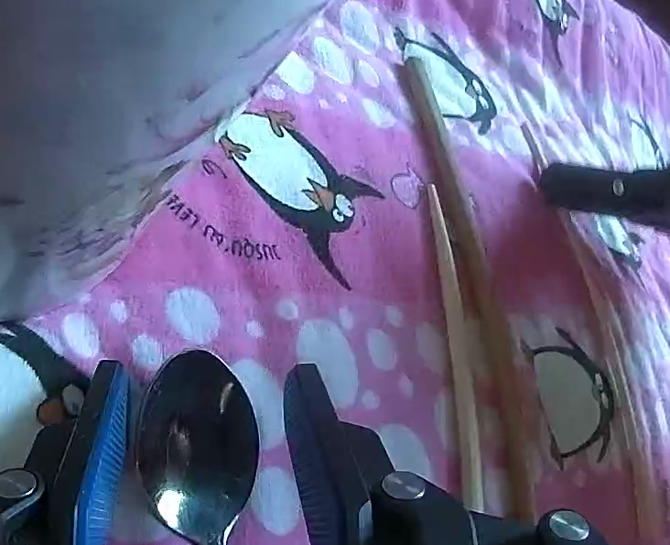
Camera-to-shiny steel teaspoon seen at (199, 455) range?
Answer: 11.6 centimetres
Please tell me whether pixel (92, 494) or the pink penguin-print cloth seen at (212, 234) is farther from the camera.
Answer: the pink penguin-print cloth seen at (212, 234)
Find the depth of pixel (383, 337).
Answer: 16.3 centimetres
